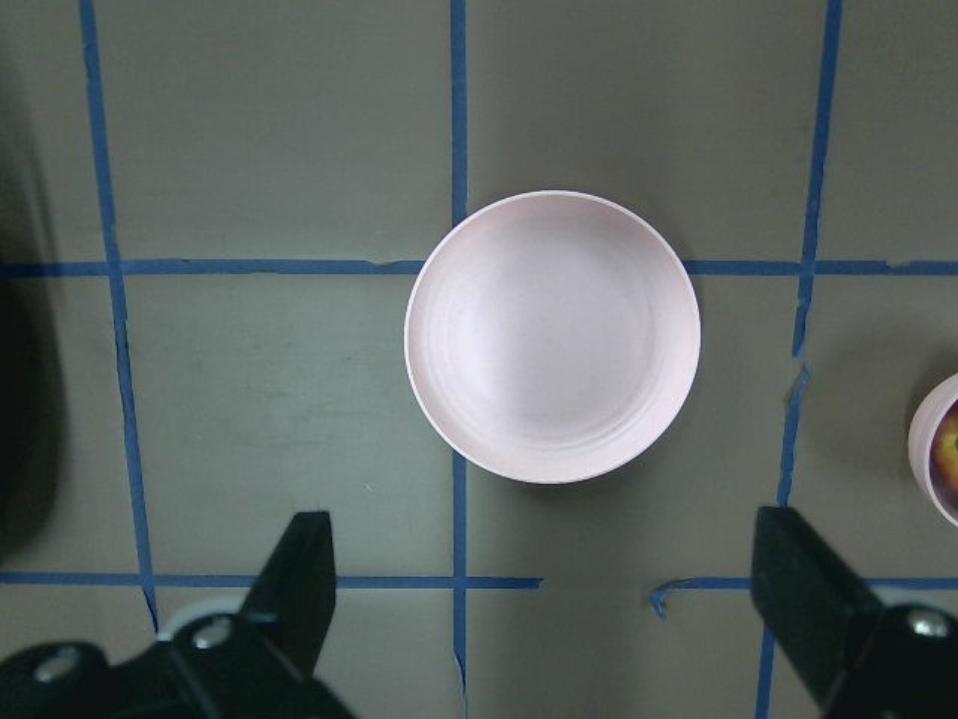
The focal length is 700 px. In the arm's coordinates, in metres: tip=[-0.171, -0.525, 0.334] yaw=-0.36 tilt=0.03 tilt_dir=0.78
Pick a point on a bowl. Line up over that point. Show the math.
Bowl: at (554, 333)
Going straight down, the gripper lands at: (512, 328)
Offset right in the picture ≈ 0.030 m
Offset up in the picture ≈ -0.005 m
Picture right, in the arm's axes = (cos(yaw), sin(yaw)) = (cos(-0.36), sin(-0.36)) = (0.936, -0.352)
Picture up, in the arm's axes = (-sin(yaw), cos(yaw)) = (0.352, 0.936)
Move = offset right × picture right + offset up × picture up = 0.030 × (0.936, -0.352) + (-0.005) × (0.352, 0.936) = (0.026, -0.015) m
Goal = tip + move = (-0.171, -0.525) + (0.026, -0.015) = (-0.145, -0.540) m
Distance to move = √(0.026² + (-0.015)²) = 0.030 m
Lined up already (within 0.02 m)? 0.030 ≥ 0.02, so no
